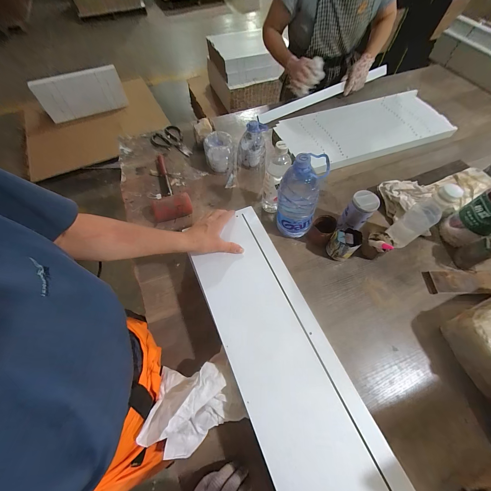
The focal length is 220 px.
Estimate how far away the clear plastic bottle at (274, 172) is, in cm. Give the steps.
Edges: (285, 143), (264, 210)
Real size ≈ 19.4 cm
Size in the image = √((285 - 264)² + (210 - 143)²) = 70 px
Depth = focal length × real size / size in the image = 220 × 19.4 / 70 = 61.0 cm
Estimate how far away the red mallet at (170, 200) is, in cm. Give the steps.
Edges: (157, 155), (175, 219)
Real size ≈ 20.9 cm
Size in the image = √((175 - 157)² + (219 - 155)²) = 66 px
Depth = focal length × real size / size in the image = 220 × 20.9 / 66 = 69.7 cm
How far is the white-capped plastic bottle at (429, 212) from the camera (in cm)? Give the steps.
Edges: (392, 244), (458, 185)
Real size ≈ 22.2 cm
Size in the image = √((458 - 392)² + (244 - 185)²) = 89 px
Depth = focal length × real size / size in the image = 220 × 22.2 / 89 = 54.9 cm
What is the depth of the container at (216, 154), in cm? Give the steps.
Edges: (218, 131), (218, 173)
Real size ≈ 14.1 cm
Size in the image = 173 - 131 = 42 px
Depth = focal length × real size / size in the image = 220 × 14.1 / 42 = 73.9 cm
